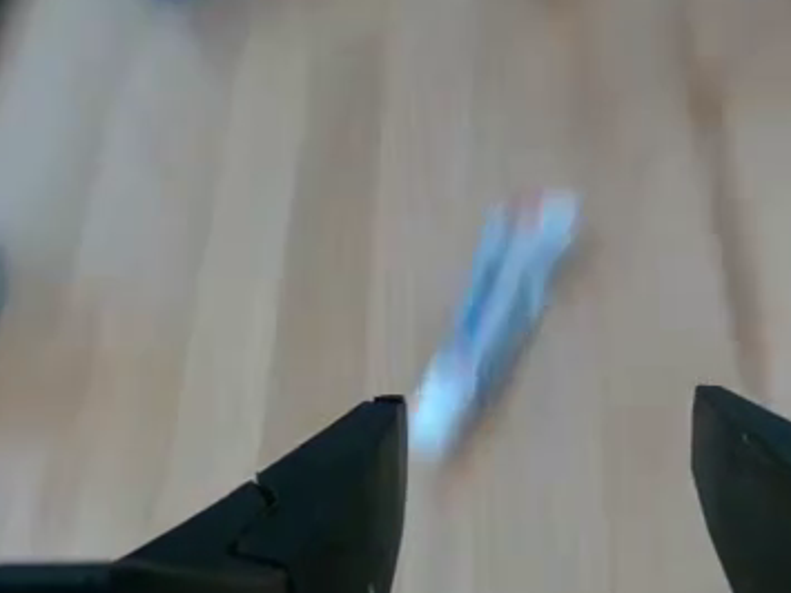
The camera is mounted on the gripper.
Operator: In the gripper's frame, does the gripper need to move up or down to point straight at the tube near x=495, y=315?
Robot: down
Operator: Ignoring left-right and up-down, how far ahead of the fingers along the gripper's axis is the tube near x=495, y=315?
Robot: 153 mm
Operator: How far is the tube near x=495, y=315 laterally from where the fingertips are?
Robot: 4 mm left
